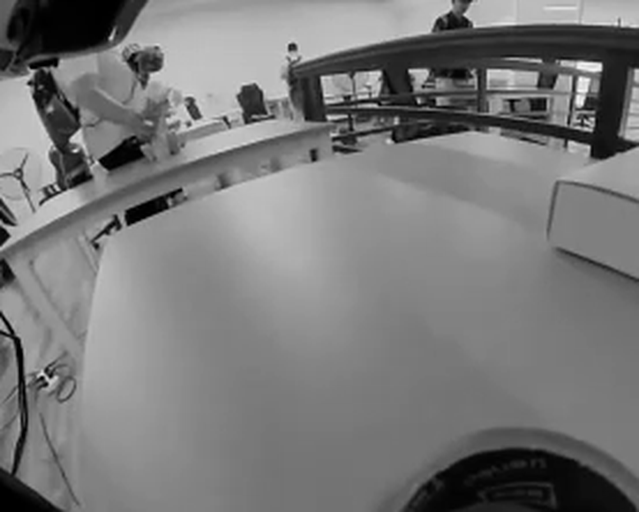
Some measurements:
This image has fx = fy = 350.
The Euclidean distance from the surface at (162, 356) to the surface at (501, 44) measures 93.5 cm.
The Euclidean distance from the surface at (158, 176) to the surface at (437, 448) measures 123.4 cm.
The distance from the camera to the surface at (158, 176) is 117.6 cm.
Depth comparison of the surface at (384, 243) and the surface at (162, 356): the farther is the surface at (384, 243).
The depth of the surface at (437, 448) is 13.8 cm.
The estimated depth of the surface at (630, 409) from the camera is 12.1 cm.
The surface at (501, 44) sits 75.5 cm from the camera.
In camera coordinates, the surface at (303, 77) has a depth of 176.0 cm.
